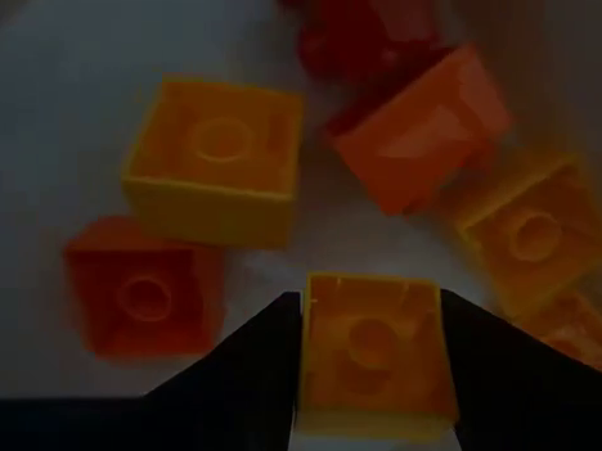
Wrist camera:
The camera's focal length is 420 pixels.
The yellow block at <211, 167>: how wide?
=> Roughly 3.3 centimetres.
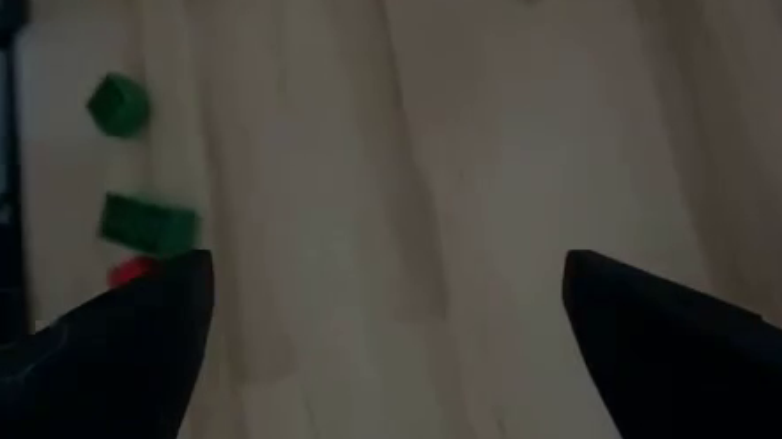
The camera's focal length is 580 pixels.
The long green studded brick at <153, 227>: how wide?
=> Roughly 3.0 centimetres.
